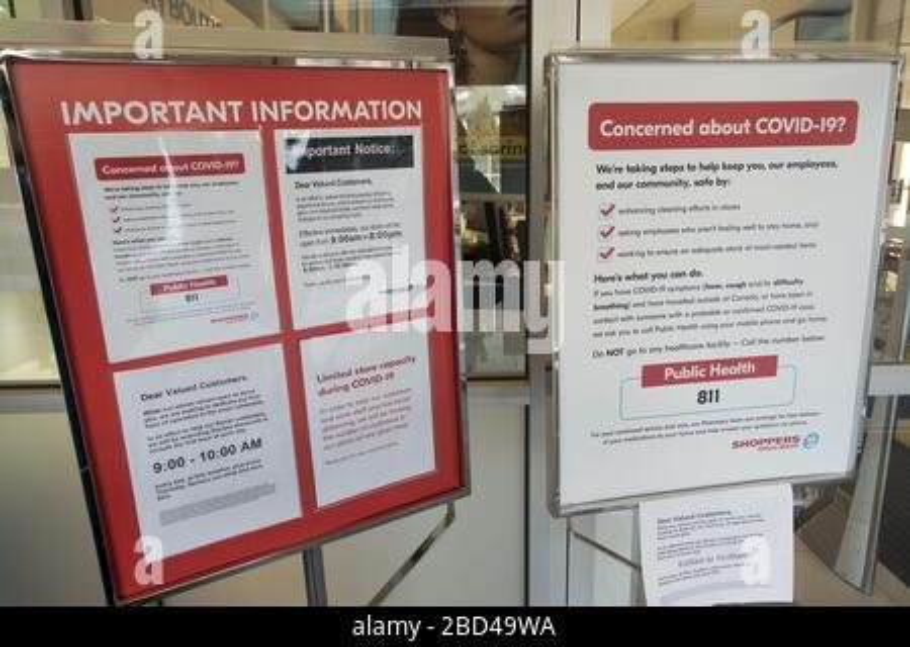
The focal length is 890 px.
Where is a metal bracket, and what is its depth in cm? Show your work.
Pixel: (415, 557)
Edge pixels: (373, 605), (453, 504)
Apparent size = sqrt((453 - 373)^2 + (605 - 504)^2) = 129 px
Real size: about 22.4 cm
Distance from the camera = focal length * real size / apparent size = 890 * 22.4 / 129 = 154.5 cm
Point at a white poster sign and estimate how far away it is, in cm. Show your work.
Pixel: (712, 269)
Edge pixels: (676, 488), (749, 63)
Apparent size = sqrt((749 - 676)^2 + (488 - 63)^2) = 431 px
Real size: about 70.6 cm
Distance from the camera = focal length * real size / apparent size = 890 * 70.6 / 431 = 145.8 cm
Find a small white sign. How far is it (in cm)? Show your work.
Pixel: (367, 411)
Edge pixels: (360, 494), (373, 332)
Apparent size = sqrt((373 - 360)^2 + (494 - 332)^2) = 163 px
Real size: about 26.0 cm
Distance from the camera = focal length * real size / apparent size = 890 * 26.0 / 163 = 142.0 cm
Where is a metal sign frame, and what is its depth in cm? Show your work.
Pixel: (553, 251)
Edge pixels: (633, 506), (735, 53)
Apparent size = sqrt((735 - 633)^2 + (506 - 53)^2) = 464 px
Real size: about 70.5 cm
Distance from the camera = focal length * real size / apparent size = 890 * 70.5 / 464 = 135.2 cm
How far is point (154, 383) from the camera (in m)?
1.257
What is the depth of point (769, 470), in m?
1.556
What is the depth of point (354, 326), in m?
1.384
